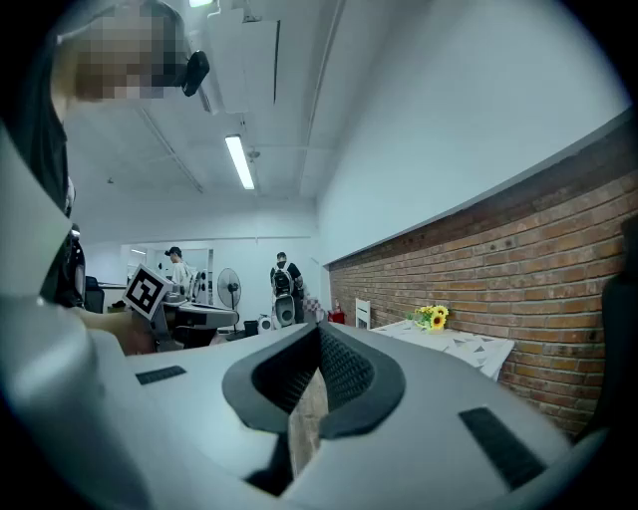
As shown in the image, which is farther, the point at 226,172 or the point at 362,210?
the point at 226,172

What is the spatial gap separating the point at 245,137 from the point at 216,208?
82.77 inches

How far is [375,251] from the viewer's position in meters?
1.575

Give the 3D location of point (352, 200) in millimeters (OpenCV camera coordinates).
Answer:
(392, -609, 1745)

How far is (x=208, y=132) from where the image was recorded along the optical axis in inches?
66.27

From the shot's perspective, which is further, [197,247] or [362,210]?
[197,247]

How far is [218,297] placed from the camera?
290.2 centimetres

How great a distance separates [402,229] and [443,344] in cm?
75.2

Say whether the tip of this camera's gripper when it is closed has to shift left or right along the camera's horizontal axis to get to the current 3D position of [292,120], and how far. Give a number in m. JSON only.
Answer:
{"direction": "left", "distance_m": 0.375}

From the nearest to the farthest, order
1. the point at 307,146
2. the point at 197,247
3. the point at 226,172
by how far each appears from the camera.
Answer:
the point at 307,146 < the point at 226,172 < the point at 197,247

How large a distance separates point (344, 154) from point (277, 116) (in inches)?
42.56

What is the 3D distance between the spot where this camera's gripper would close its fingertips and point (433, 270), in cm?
108.3

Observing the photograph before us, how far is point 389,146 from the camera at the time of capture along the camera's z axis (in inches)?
38.83

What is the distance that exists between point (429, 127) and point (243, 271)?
3.638 m

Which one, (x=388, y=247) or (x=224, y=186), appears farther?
(x=224, y=186)

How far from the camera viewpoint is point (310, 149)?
7.248 ft

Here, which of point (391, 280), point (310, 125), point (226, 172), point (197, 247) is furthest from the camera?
point (197, 247)

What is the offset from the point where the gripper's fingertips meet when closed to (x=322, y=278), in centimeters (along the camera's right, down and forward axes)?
(6.6, 56.7, 327.3)

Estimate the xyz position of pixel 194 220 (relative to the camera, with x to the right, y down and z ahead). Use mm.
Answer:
(-3130, -765, 3113)

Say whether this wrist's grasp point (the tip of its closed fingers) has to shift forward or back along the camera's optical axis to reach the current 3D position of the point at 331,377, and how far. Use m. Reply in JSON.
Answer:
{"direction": "back", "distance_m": 0.019}

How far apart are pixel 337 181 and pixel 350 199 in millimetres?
607

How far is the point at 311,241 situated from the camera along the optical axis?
3.553 m

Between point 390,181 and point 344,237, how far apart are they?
1.086 m

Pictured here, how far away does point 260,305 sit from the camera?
9.977ft

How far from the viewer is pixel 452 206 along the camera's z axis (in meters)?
0.594

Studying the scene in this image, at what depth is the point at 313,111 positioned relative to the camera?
4.920 feet

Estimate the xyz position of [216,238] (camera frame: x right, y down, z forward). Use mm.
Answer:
(-2434, -297, 3159)
